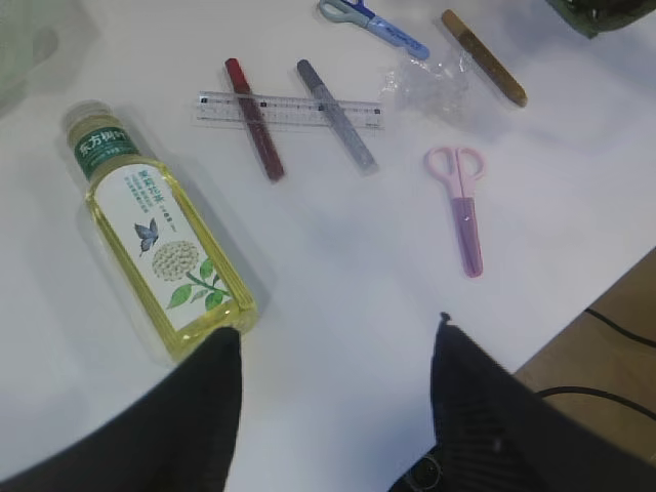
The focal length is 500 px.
the bottle at [159, 241] ahead of fingertips along the gripper's pointing direction - 192 mm
L/R of the bottle at [159, 241] w.r.t. gripper - left
